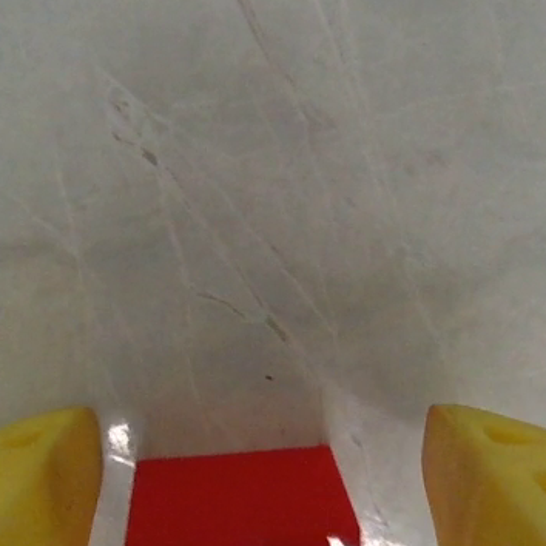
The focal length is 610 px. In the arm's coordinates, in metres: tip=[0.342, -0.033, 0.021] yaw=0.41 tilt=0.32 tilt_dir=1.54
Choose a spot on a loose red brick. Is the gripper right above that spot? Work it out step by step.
Loose red brick: at (241, 509)
Where the gripper would land: (260, 439)
Offset right in the picture ≈ -0.004 m
Offset up in the picture ≈ -0.005 m
Picture right, in the arm's axes = (cos(yaw), sin(yaw)) = (cos(0.41), sin(0.41)) = (0.917, 0.399)
Picture up, in the arm's axes = (-sin(yaw), cos(yaw)) = (-0.399, 0.917)
Move = offset right × picture right + offset up × picture up = -0.004 × (0.917, 0.399) + (-0.005) × (-0.399, 0.917) = (-0.002, -0.006) m
New position = tip + move = (0.342, -0.033) + (-0.002, -0.006) = (0.340, -0.039) m
Distance to move = √((-0.002)² + (-0.006)²) = 0.006 m
Lined up (within 0.02 m)? 0.006 < 0.02, so yes
